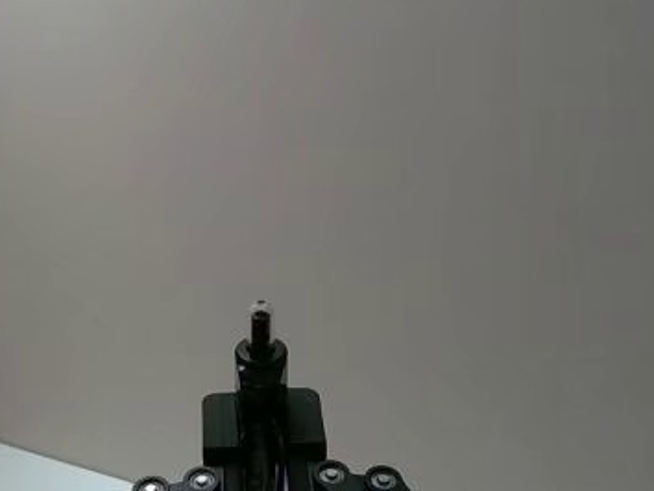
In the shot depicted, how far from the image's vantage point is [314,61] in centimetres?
47.7

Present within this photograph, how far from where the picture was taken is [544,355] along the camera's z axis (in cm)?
45.8

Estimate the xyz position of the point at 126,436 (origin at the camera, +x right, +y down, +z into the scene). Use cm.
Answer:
(-21.2, 20.2, 76.3)

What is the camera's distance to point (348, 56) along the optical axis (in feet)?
1.514

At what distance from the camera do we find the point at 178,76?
551 mm

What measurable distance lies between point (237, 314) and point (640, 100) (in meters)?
0.347

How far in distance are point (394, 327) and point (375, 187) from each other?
0.101 metres

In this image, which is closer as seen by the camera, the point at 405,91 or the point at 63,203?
the point at 405,91

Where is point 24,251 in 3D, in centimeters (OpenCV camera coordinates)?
(-32.6, 0.7, 75.6)

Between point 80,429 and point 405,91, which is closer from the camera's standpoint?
point 405,91

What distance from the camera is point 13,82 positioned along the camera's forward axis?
0.667 meters

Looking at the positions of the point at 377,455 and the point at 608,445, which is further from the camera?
the point at 377,455

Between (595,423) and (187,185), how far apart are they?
1.105 feet

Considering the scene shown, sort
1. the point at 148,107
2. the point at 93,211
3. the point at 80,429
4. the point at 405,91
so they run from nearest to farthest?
the point at 405,91
the point at 148,107
the point at 93,211
the point at 80,429

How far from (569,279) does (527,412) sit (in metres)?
0.098

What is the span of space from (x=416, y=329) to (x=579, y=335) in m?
0.107

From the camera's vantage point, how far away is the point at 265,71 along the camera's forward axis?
0.502 meters

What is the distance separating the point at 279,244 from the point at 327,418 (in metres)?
0.144

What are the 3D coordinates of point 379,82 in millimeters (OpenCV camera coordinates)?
(32, -103, 456)

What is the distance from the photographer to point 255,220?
1.826ft

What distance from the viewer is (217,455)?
6.19 inches

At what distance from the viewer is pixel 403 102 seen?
0.452 metres

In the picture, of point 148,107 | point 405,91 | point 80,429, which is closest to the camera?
point 405,91
